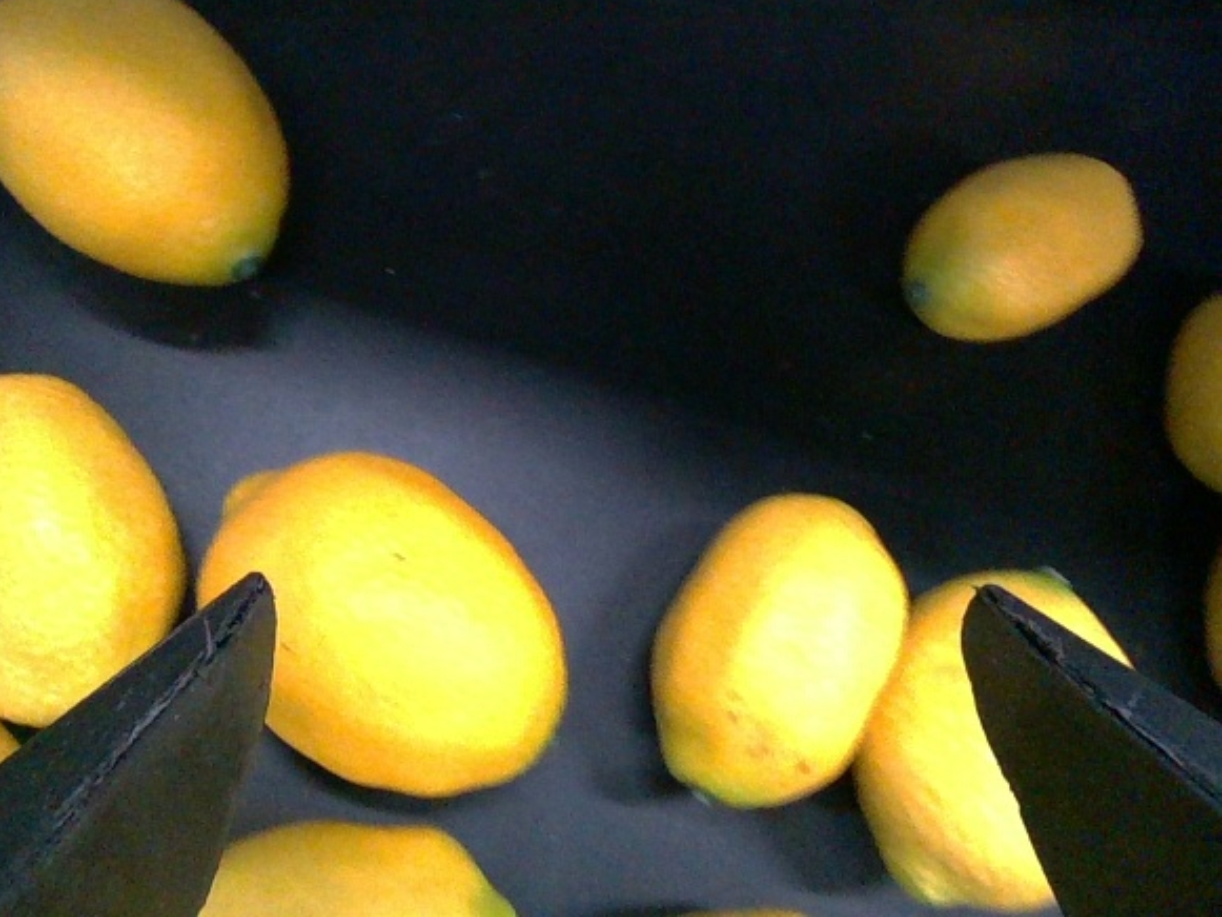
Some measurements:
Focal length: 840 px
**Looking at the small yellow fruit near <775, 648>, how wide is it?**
Something like 5.1 centimeters.

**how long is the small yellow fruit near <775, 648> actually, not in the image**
Looks like 7.8 centimeters.

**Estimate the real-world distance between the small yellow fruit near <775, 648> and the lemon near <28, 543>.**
Somewhere around 15.9 centimeters.

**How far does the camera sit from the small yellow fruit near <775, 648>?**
The depth is 19.0 centimeters.

